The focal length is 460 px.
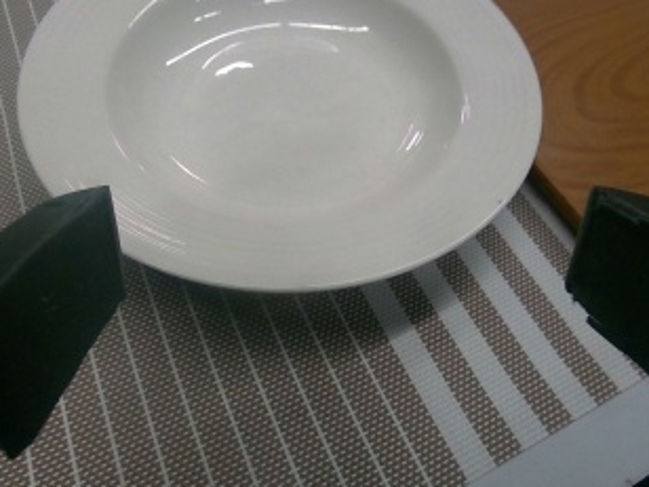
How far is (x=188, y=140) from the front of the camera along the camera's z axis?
0.670 ft

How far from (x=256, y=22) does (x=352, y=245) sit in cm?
15.0

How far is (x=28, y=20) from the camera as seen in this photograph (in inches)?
9.48

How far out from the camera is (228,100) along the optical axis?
0.713 feet

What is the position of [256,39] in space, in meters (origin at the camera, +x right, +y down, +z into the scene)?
(-0.036, -0.106, 0.236)

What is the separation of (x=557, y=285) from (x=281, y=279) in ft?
0.390

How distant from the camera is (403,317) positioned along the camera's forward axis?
17.9cm

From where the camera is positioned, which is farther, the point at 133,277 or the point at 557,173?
the point at 557,173

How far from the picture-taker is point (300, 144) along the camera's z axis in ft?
0.683

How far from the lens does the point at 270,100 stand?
0.220 metres

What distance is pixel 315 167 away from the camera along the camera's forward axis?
203mm

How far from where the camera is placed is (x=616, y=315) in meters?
0.078

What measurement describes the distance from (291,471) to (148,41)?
0.197 m

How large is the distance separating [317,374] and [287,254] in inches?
1.84

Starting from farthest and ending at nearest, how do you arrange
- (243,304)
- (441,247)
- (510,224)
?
(510,224), (243,304), (441,247)

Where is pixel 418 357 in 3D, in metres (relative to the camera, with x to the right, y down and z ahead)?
(0.035, 0.043, 0.172)

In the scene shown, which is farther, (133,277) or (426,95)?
(426,95)

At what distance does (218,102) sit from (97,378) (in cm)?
13.1

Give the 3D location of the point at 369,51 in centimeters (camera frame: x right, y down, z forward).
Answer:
(2.3, -9.9, 23.7)

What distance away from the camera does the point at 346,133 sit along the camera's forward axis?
213 mm

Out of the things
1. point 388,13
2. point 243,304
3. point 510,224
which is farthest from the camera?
point 388,13

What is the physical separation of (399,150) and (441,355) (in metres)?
0.091

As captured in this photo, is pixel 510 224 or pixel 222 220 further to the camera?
pixel 510 224
